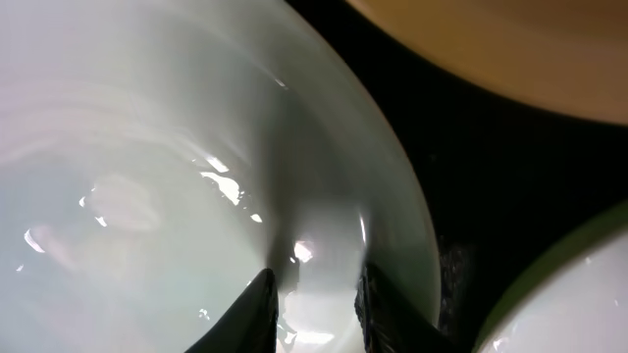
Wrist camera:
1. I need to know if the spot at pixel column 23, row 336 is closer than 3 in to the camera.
No.
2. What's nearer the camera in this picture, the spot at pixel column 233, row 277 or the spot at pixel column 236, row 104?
spot at pixel column 236, row 104
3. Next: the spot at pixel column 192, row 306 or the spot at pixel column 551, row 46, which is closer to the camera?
spot at pixel column 551, row 46
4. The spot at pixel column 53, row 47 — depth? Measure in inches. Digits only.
3.1
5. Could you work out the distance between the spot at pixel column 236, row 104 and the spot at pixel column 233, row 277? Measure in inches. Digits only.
2.2
